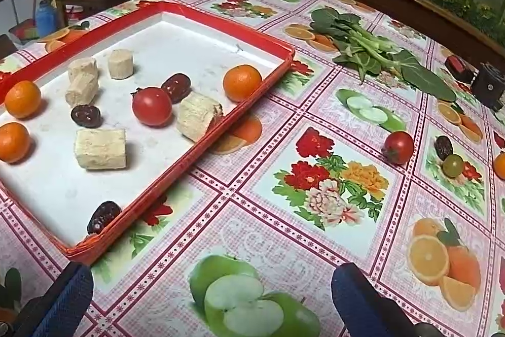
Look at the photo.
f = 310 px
Input: How much jaw opening does the tomato near <150, 103> require?
Output: ~3.2 cm
Input: Report the depth value at the tomato near <150, 103>.
Output: ~23.8 cm
Input: Is it the dark date near <108, 211> or the orange near <24, 99> that's farther from the camera?
Output: the orange
